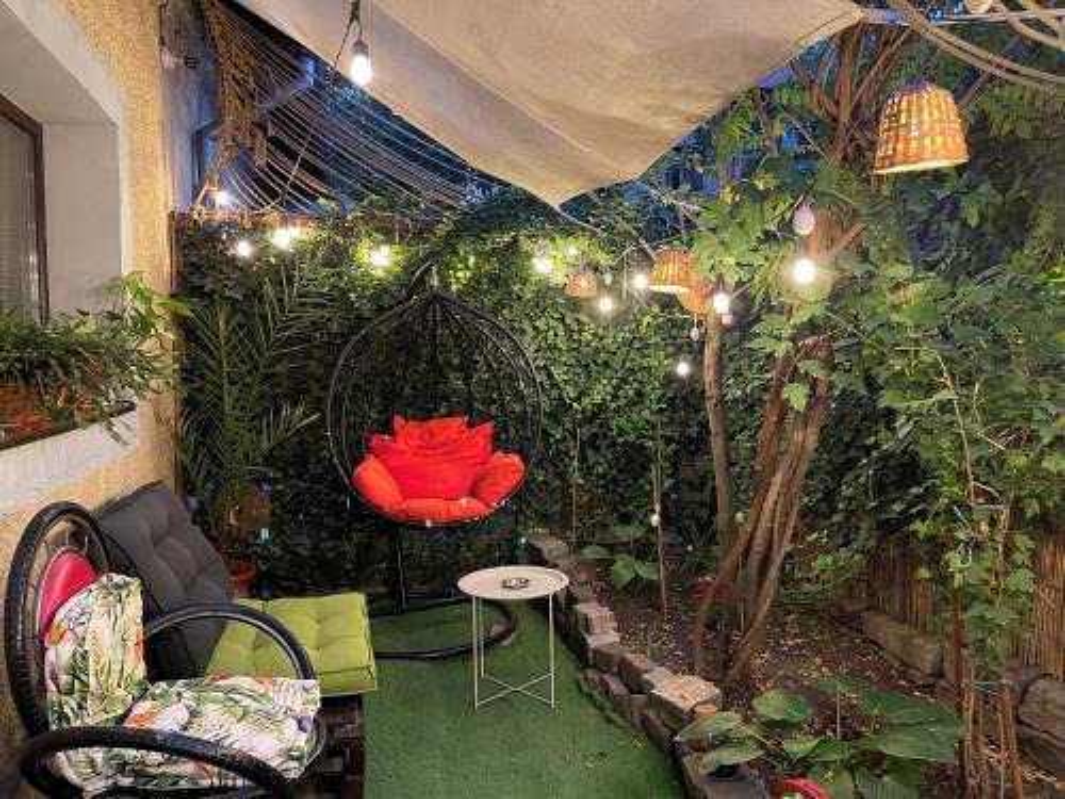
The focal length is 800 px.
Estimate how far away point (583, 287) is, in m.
4.055
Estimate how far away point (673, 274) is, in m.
3.012
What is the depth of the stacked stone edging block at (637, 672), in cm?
290.2
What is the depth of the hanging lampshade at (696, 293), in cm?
312.7
